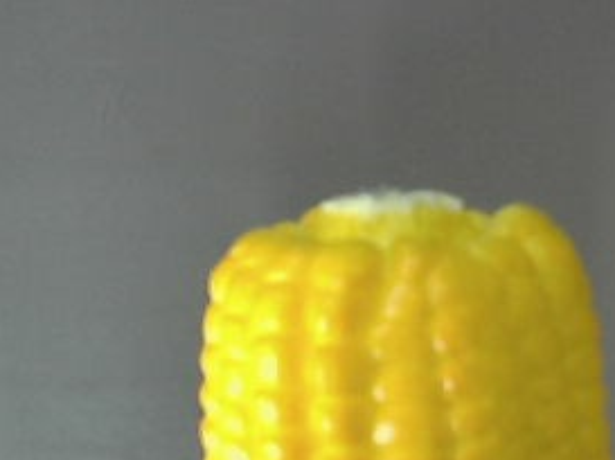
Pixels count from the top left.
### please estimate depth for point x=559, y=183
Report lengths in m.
About 0.271 metres from the camera.

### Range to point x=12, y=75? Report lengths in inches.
Point x=12, y=75 sits about 10.4 inches away.

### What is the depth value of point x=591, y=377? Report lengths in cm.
12.8 centimetres from the camera.

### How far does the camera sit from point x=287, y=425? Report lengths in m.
Roughly 0.119 metres from the viewpoint.

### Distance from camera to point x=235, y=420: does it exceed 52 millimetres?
Yes.

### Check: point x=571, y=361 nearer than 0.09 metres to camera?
No.

